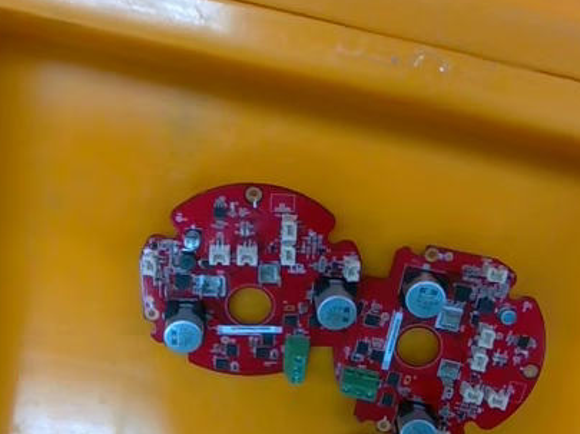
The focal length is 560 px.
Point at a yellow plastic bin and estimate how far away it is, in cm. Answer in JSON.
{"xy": [473, 55], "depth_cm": 16.0}
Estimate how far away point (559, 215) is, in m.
0.240
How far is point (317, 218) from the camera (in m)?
0.224
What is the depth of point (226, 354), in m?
0.252
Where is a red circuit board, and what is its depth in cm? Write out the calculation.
Location: (484, 370)
Endpoints: (424, 404), (467, 254)
Size in the image = √((467 - 424)² + (404 - 254)²) = 156 px
Actual size ≈ 7.2 cm
Depth = focal length × actual size / size in the image = 560 × 7.2 / 156 = 25.8 cm
